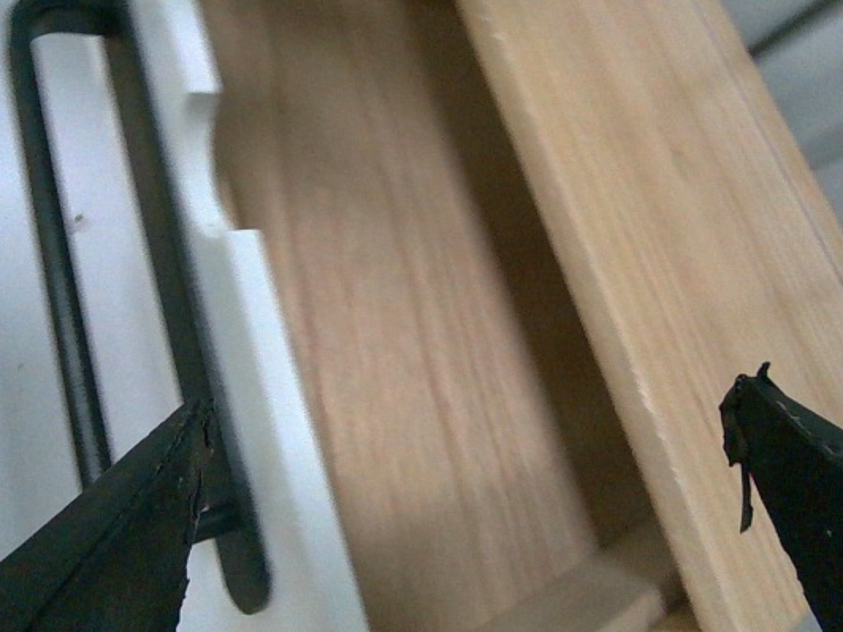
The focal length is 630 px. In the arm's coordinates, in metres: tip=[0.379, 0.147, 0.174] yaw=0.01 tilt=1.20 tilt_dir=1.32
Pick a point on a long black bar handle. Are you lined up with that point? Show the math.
Long black bar handle: pixel (41, 13)
Spot straight below the gripper: (288, 473)
Offset right in the picture ≈ -0.083 m
Offset up in the picture ≈ 0.124 m
Picture right, in the arm's axes = (cos(yaw), sin(yaw)) = (cos(0.01), sin(0.01)) = (1.000, 0.010)
Picture up, in the arm's axes = (-sin(yaw), cos(yaw)) = (-0.010, 1.000)
Move = offset right × picture right + offset up × picture up = -0.083 × (1.000, 0.010) + 0.124 × (-0.010, 1.000) = (-0.084, 0.123) m
Goal = tip + move = (0.379, 0.147) + (-0.084, 0.123) = (0.295, 0.270) m
Distance to move = √((-0.084)² + 0.123²) = 0.149 m
Lined up (within 0.02 m)? 0.149 ≥ 0.02, so no
